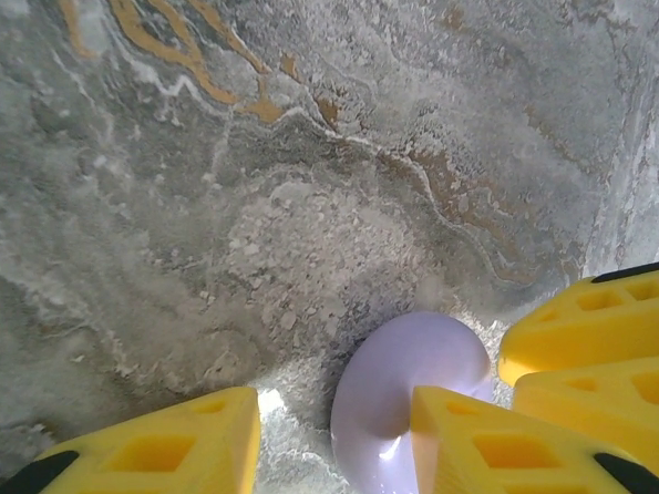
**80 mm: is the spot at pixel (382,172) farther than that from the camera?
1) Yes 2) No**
1

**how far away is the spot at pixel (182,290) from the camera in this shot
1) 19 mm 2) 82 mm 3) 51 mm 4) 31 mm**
2

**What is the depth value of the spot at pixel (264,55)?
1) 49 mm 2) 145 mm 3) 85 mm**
3

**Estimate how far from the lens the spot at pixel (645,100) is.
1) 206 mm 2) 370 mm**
1

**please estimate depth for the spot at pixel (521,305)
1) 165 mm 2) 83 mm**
1

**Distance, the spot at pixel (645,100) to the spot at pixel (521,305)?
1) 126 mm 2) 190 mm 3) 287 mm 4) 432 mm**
1

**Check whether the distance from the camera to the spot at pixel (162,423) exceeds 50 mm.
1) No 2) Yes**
2

